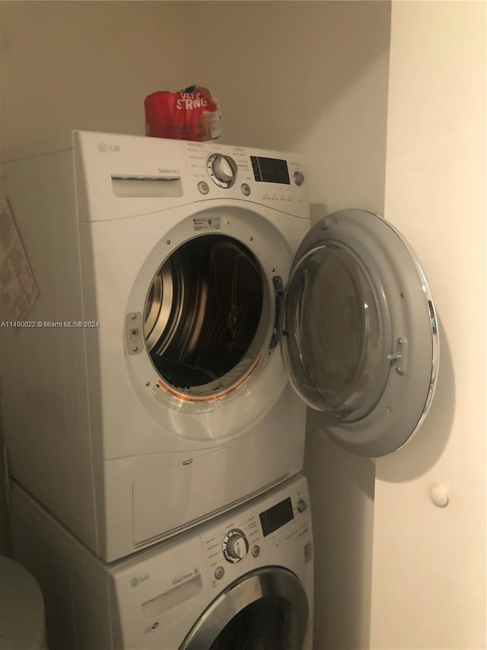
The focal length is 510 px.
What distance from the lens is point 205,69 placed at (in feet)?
5.19

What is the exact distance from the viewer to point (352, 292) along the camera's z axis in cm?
91

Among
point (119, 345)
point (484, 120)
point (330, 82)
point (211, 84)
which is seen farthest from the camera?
point (211, 84)

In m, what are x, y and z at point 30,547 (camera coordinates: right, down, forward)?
(-0.49, 0.51, 1.18)

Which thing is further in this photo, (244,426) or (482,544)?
(244,426)

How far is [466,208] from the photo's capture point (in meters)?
0.72

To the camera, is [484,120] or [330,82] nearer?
[484,120]

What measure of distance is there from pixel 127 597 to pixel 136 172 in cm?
73

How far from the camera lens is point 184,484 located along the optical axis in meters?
0.99

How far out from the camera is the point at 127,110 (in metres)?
1.51

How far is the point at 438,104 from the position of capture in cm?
73

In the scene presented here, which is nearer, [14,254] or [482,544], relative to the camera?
[482,544]

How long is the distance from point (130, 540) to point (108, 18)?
4.49 feet

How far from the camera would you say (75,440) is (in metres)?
0.94

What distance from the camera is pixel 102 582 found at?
0.93m

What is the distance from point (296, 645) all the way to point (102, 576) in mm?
560

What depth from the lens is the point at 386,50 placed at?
3.55 feet

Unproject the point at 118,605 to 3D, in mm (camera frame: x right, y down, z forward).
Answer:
(-220, 492, 900)

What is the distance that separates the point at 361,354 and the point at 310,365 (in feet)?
0.56

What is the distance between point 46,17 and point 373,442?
1.31m

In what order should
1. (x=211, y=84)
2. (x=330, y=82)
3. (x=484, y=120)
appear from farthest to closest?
1. (x=211, y=84)
2. (x=330, y=82)
3. (x=484, y=120)

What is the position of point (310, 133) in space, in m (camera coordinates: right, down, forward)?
(0.17, -0.48, 1.28)

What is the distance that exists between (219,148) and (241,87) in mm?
611
